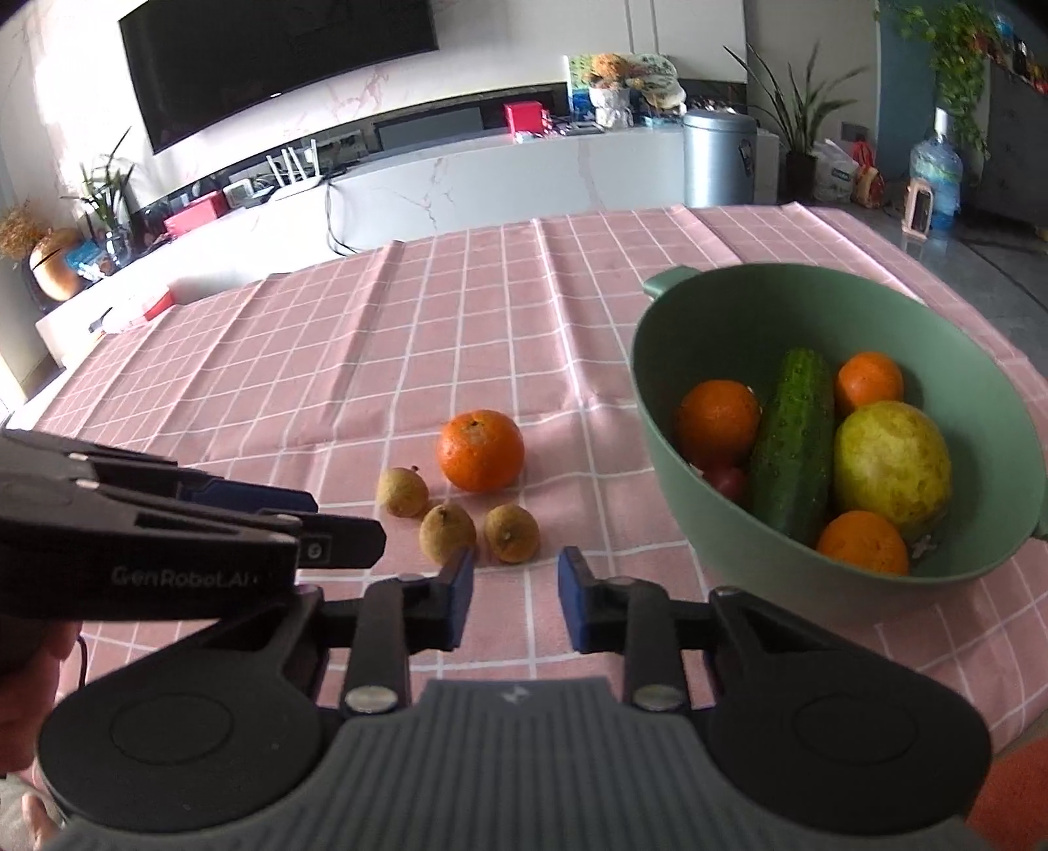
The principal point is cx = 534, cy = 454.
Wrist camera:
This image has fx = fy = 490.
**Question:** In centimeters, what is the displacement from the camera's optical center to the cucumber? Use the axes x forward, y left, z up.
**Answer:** (17.6, -11.1, -0.9)

